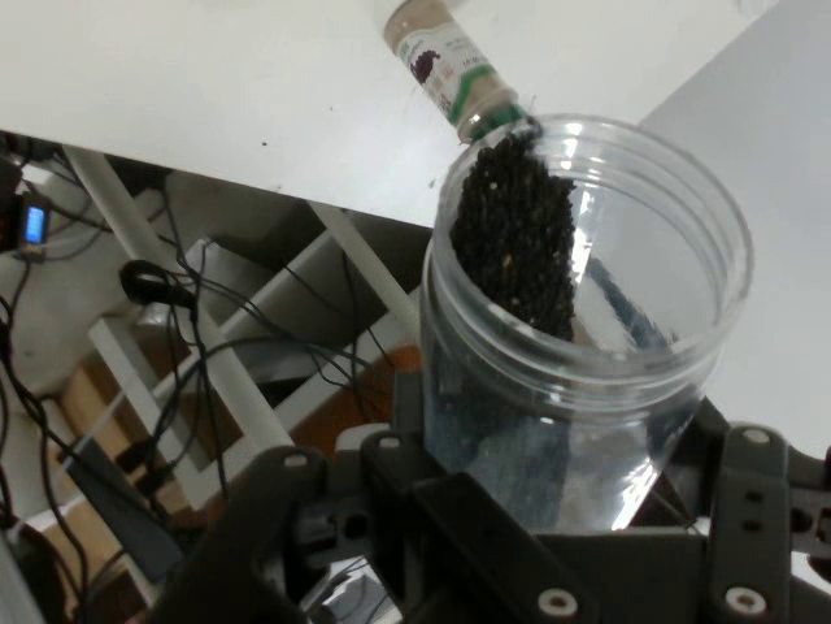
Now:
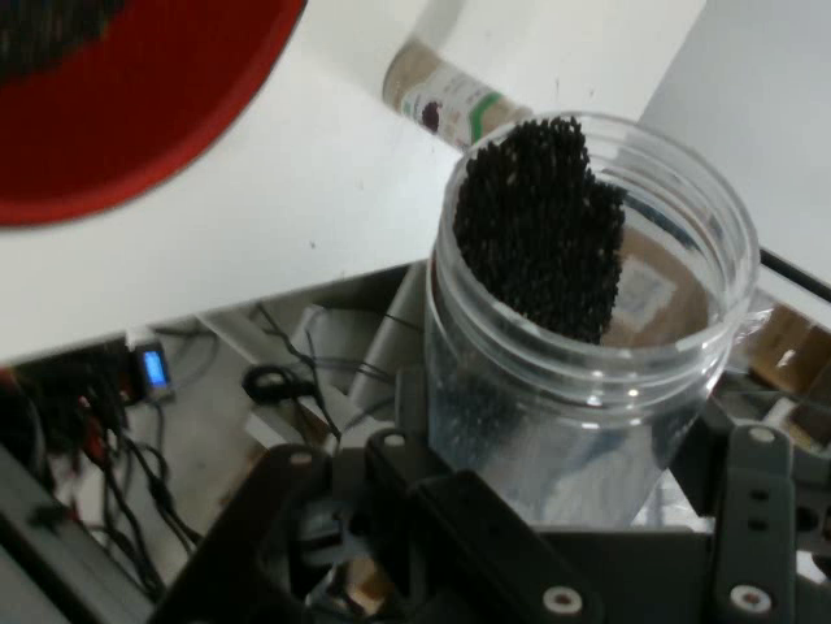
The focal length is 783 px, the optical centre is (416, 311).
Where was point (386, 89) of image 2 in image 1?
[390, 24]
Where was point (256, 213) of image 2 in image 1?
[227, 85]
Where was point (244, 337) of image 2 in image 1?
[135, 233]
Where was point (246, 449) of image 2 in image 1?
[82, 354]
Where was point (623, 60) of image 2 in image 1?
[592, 106]
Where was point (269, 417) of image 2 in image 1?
[118, 331]
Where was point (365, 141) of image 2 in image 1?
[352, 64]
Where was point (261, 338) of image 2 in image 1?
[153, 241]
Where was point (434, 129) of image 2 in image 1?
[423, 78]
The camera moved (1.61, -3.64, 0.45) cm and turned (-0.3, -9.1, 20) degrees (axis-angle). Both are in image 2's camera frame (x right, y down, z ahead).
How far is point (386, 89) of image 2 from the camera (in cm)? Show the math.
In image 1: (390, 24)
Lens distortion: small
Without the rotation = (390, 24) rotated by (0.3, 9.1, -20) degrees = (415, 25)
Shift in y = 25 - 89 = -64 px
Pixels from centre = 25 - 311 = -286 px
Depth = (focal length * move down - pixels from centre * move ahead) / shift = (783 * (-3.64) - (-286) * 0.45) / (-64) = (-2850.12 - (-128.7)) / (-64) = -2721.42 / (-64) = 42.5 cm
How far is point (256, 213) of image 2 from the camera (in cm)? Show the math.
In image 1: (227, 85)
Lens distortion: small
Without the rotation = (227, 85) rotated by (0.3, 9.1, -20) degrees = (288, 143)
Shift in y = 143 - 213 = -70 px
Pixels from centre = 143 - 311 = -168 px
Depth = (focal length * move down - pixels from centre * move ahead) / shift = (783 * (-3.64) - (-168) * 0.45) / (-70) = (-2850.12 - (-75.6)) / (-70) = -2774.52 / (-70) = 39.6 cm
